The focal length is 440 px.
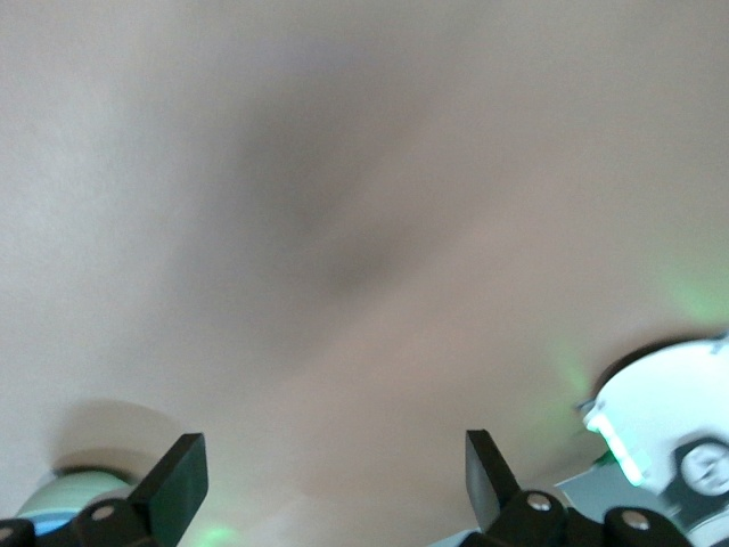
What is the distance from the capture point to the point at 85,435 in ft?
1.477

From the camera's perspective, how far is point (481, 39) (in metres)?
0.237

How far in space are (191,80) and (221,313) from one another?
0.181 m

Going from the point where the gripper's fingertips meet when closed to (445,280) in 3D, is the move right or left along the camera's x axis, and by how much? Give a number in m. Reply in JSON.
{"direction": "right", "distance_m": 0.074}

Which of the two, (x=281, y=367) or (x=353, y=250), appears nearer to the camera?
(x=353, y=250)

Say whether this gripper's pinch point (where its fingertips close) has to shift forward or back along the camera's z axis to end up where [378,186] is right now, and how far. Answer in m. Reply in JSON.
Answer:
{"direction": "forward", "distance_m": 0.129}

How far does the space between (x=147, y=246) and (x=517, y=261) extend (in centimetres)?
27.6

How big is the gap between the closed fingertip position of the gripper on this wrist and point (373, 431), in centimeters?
35.7

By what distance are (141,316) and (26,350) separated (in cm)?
10.4

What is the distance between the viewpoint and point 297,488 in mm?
569

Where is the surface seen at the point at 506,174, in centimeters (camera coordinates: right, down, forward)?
(9.3, -6.8, 29.6)

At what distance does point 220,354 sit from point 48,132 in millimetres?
211

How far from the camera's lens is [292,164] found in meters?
0.276

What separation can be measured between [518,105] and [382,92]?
0.083 meters

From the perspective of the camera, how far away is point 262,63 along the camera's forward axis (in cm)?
23.5

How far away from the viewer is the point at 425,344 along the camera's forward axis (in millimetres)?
409

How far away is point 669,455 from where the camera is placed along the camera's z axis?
414mm

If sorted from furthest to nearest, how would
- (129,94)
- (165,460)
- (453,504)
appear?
(453,504) → (129,94) → (165,460)

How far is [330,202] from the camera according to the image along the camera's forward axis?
11.64 inches

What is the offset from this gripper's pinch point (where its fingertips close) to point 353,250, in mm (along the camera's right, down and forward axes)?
(1, -78, 161)

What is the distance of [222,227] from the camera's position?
0.299 metres

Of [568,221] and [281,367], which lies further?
[281,367]

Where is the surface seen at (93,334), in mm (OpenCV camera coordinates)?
(-219, 47, 350)

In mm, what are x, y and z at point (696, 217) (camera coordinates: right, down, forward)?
(255, -45, 338)

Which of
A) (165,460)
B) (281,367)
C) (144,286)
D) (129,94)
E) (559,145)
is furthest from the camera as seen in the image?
(281,367)

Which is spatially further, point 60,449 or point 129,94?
point 60,449

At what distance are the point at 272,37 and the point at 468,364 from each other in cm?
33.2
